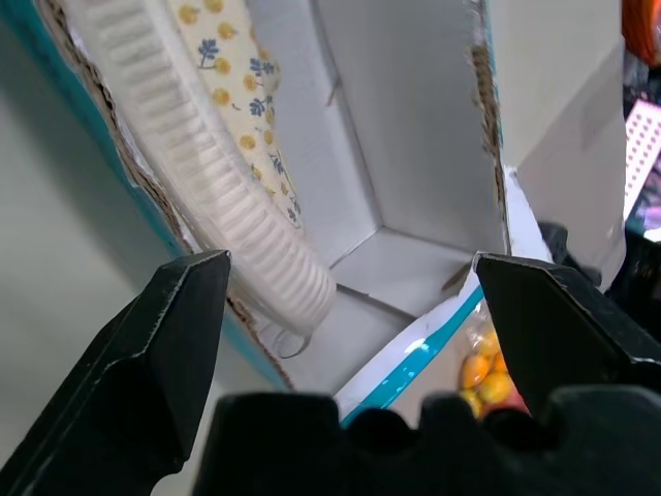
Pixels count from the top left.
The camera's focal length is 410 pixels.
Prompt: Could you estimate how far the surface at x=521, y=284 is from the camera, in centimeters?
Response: around 8.1 cm

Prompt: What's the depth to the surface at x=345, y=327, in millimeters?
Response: around 209 mm

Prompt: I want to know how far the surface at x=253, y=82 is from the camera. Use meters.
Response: around 0.131 m

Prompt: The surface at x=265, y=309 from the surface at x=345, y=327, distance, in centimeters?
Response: around 8.2 cm

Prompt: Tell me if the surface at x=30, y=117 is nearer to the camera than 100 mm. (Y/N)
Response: N

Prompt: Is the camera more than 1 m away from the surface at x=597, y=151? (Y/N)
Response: N

